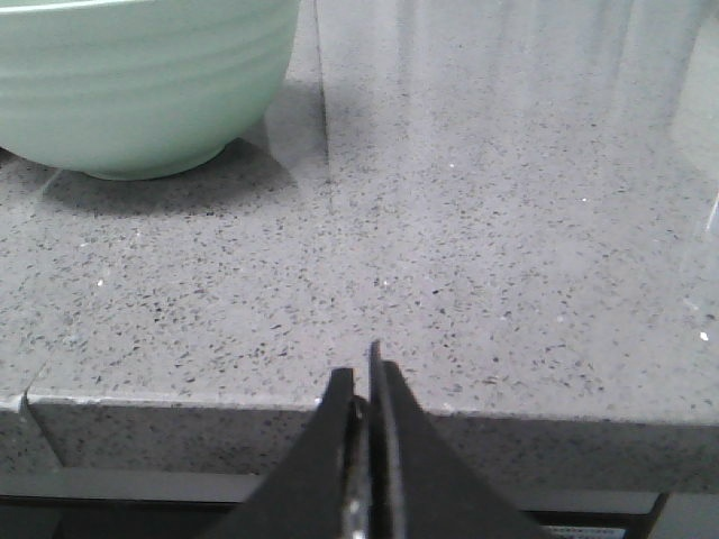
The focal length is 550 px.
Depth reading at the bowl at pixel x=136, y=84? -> roughly 0.223 m
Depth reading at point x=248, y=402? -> roughly 0.174 m
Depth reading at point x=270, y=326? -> roughly 0.201 m
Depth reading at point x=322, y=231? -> roughly 0.251 m
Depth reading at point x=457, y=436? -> roughly 0.172 m
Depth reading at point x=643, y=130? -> roughly 0.328 m
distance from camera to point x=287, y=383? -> roughly 0.179 m
